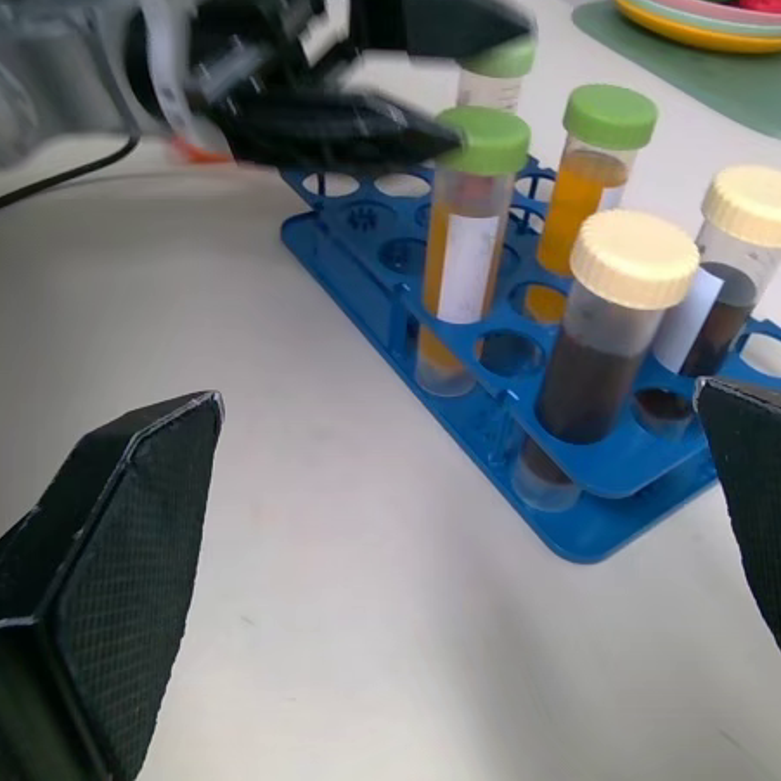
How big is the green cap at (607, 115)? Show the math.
Actual size: about 3.2 cm
Edge pixels: (567, 107), (654, 126)
Size in the image = sqrt((654 - 567)^2 + (126 - 107)^2) = 89 px
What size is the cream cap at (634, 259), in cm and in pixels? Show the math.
Actual size: about 3.2 cm
Edge pixels: (578, 237), (689, 281)
Size in the image = sqrt((689 - 578)^2 + (281 - 237)^2) = 119 px
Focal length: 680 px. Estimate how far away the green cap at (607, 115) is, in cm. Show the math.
Distance = focal length * actual size / size in the image = 680 * 3.2 / 89 = 24.4 cm
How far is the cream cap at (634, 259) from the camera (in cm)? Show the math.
Distance = focal length * actual size / size in the image = 680 * 3.2 / 119 = 18.3 cm
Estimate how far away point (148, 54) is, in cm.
23.8
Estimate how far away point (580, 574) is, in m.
0.245
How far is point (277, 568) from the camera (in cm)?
23.5
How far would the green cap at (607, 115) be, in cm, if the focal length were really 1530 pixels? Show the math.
Distance = focal length * actual size / size in the image = 1530 * 3.2 / 89 = 55.0 cm
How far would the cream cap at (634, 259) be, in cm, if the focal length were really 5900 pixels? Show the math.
Distance = focal length * actual size / size in the image = 5900 * 3.2 / 119 = 158.7 cm
